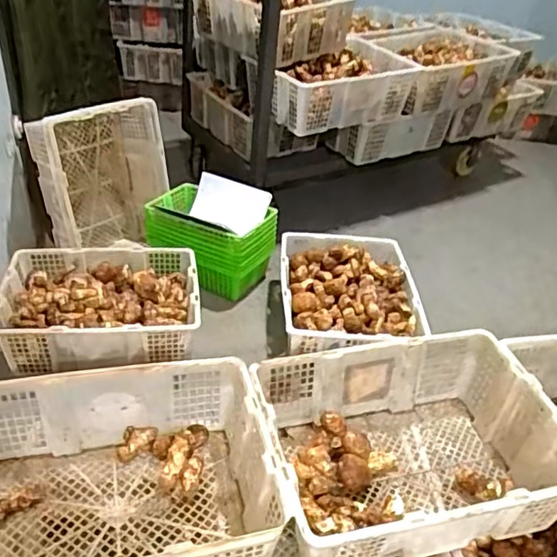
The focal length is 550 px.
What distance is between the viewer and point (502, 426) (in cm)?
105.8

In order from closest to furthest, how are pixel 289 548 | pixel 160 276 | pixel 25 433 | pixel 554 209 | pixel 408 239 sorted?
1. pixel 25 433
2. pixel 289 548
3. pixel 160 276
4. pixel 408 239
5. pixel 554 209

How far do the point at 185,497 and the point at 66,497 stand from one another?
19.6cm

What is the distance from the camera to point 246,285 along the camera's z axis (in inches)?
66.05

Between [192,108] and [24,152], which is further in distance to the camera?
[192,108]

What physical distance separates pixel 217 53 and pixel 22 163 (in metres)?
0.786

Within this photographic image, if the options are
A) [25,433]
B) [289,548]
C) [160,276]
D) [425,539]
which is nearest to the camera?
[425,539]

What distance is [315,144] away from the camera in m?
2.099

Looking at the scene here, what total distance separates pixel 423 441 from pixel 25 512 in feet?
2.369

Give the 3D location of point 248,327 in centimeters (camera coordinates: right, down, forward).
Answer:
(-8.8, 14.2, 157.4)

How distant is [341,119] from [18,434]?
1.374 metres

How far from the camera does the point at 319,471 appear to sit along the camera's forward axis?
954 mm

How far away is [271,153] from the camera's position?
2.075m

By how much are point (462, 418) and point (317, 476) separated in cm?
35.1

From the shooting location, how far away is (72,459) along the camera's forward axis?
946mm

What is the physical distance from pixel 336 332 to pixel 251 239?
393mm

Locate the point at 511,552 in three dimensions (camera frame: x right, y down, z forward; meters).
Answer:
(0.434, 0.511, 1.023)

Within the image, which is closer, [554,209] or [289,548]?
[289,548]

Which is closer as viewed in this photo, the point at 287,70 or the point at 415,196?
the point at 287,70

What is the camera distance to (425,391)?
1.130m

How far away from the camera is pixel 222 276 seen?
164.3 cm

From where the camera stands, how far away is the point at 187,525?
0.862 m

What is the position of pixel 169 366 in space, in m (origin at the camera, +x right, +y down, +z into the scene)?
(-0.189, 0.153, 0.939)
